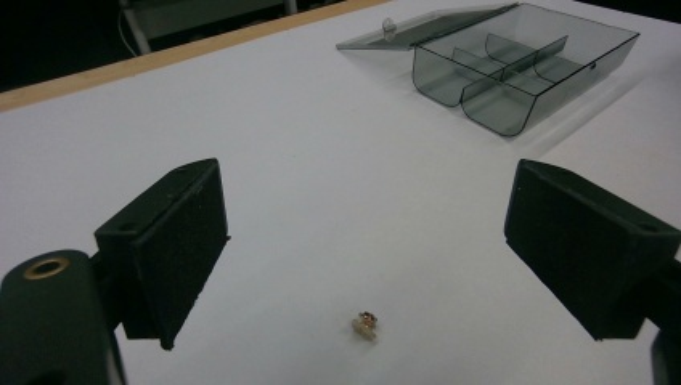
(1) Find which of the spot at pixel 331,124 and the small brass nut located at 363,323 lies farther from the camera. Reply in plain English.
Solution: The spot at pixel 331,124 lies farther out.
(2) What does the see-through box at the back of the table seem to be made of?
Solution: Clear, grey-tinted plastic.
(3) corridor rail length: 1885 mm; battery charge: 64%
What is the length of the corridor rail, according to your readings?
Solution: 1885 mm
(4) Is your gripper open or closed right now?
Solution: Your gripper is open, with its two jaws spread wide apart.
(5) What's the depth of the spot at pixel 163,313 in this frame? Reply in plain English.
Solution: It's roughly 0.071 metres from the lens.
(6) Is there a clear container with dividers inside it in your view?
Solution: Yes, there is.
